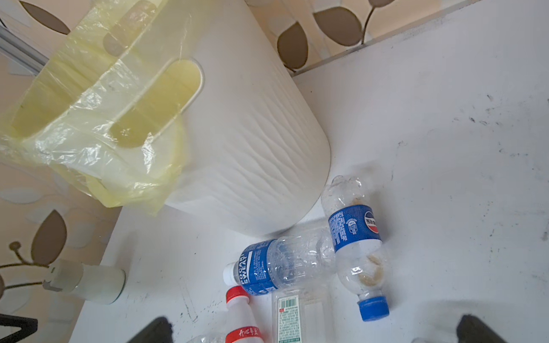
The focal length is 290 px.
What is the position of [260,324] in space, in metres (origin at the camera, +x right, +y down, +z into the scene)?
(-0.016, 0.195, 0.398)

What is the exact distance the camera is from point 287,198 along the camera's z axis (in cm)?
38.8

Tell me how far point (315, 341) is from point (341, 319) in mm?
42

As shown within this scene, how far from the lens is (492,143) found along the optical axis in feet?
1.045

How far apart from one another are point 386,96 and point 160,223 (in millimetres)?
520

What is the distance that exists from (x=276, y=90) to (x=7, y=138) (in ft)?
0.765

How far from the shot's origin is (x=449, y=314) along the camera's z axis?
0.274 m

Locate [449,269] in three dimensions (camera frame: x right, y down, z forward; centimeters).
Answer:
(19.2, 10.0, 29.0)

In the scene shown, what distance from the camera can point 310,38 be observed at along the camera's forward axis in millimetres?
560

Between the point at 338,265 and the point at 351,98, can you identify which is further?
the point at 351,98

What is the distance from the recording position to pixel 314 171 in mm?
410

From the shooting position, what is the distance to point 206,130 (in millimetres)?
275

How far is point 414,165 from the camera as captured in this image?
14.35 inches

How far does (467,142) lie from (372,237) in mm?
172

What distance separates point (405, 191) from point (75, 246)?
2.584 ft

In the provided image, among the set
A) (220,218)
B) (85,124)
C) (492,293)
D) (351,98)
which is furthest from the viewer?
(351,98)

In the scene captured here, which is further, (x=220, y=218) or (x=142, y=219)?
(x=142, y=219)

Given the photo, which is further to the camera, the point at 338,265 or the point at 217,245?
the point at 217,245

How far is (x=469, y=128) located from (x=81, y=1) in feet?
2.298

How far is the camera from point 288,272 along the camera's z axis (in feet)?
1.133

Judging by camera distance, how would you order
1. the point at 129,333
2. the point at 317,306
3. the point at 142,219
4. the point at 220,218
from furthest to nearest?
the point at 142,219 > the point at 129,333 > the point at 220,218 > the point at 317,306

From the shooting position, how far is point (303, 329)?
0.991ft

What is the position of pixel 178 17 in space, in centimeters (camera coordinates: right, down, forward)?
(-7.0, -10.7, 22.6)
